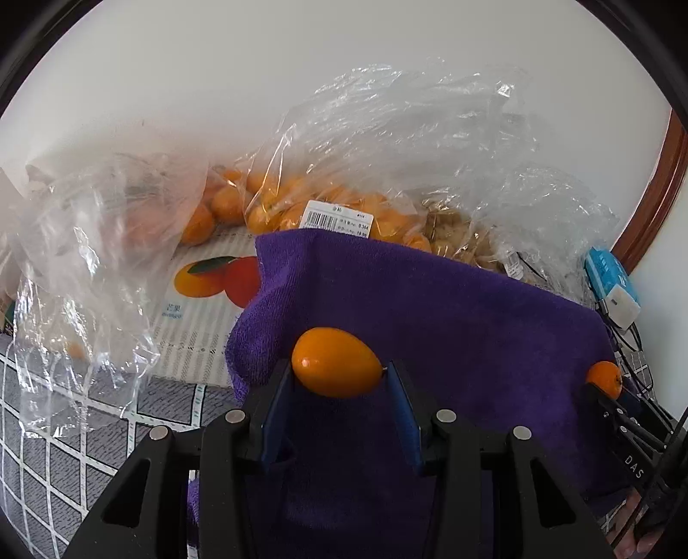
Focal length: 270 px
Input: How far away does the surface at x=442, y=149 sit from the point where this was shot in metres?
Output: The distance between the lens and the surface at x=442, y=149 is 0.215 meters.
Input: How far away does the surface at x=274, y=380 sit from the point where this was shot in metres?
Output: The distance between the lens and the surface at x=274, y=380 is 0.095 meters.
Input: How far away does the surface at x=354, y=346 sit from the point where this was shot in metres?
Output: The distance between the lens and the surface at x=354, y=346 is 0.112 meters.
Input: How far away does the surface at x=520, y=210 sit from the point where this was shot in metres?
Output: The distance between the lens and the surface at x=520, y=210 is 0.228 meters.
Input: How far away does the surface at x=279, y=415 sit from the point where this was shot in metres?
Output: The distance between the lens and the surface at x=279, y=415 is 0.083 meters.
Input: How far away does the surface at x=195, y=389 sit from the point where this was shot in metres?
Output: The distance between the lens and the surface at x=195, y=389 is 0.128 meters.
Input: How long would a straight line from the surface at x=442, y=149 to the surface at x=354, y=346 be in metres?
Output: The distance of the surface at x=442, y=149 from the surface at x=354, y=346 is about 0.217 meters.
